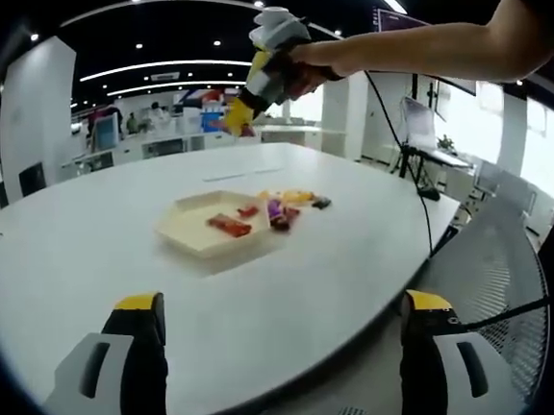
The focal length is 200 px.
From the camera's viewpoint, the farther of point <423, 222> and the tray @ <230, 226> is point <423, 222>.
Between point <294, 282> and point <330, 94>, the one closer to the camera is point <294, 282>.
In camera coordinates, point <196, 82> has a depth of 5.0 m.
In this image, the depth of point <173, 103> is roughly 5.0 m.
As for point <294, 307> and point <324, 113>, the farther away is point <324, 113>.
